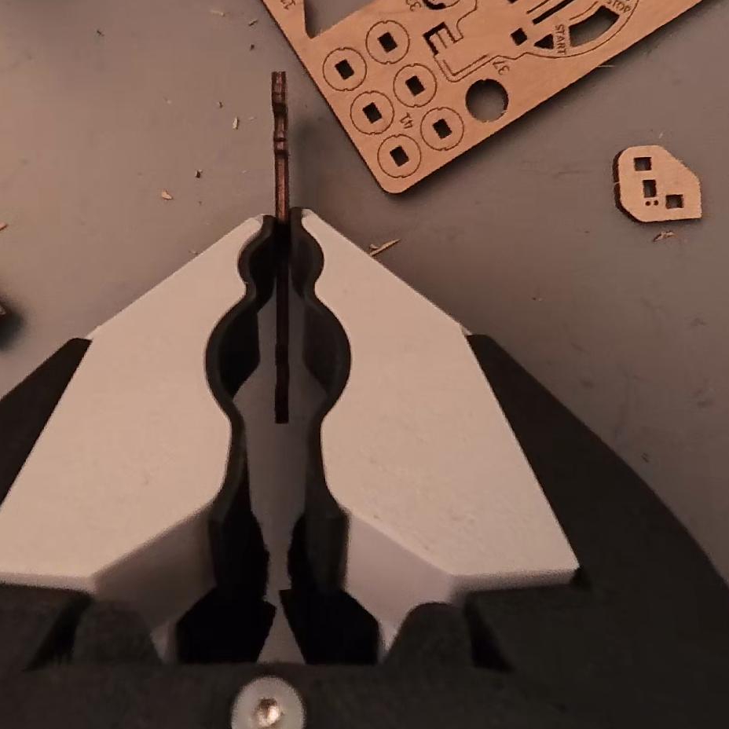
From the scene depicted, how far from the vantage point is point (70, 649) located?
0.199 ft

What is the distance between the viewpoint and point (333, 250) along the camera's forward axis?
0.375 feet

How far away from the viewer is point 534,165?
0.156m

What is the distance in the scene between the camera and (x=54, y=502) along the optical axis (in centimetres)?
7.0

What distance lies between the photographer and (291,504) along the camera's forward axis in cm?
16.2

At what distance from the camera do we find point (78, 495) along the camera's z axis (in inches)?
2.81

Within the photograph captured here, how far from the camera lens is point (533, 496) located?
0.254ft
